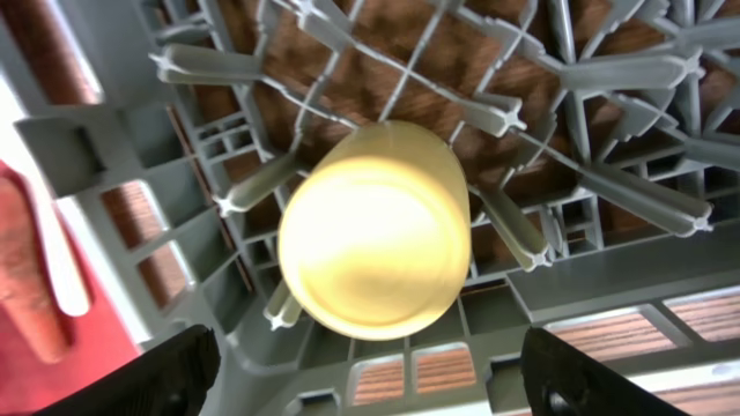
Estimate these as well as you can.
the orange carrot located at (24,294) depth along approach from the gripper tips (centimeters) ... 13.3
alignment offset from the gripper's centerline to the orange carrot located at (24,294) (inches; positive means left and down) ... 9.2, 3.5
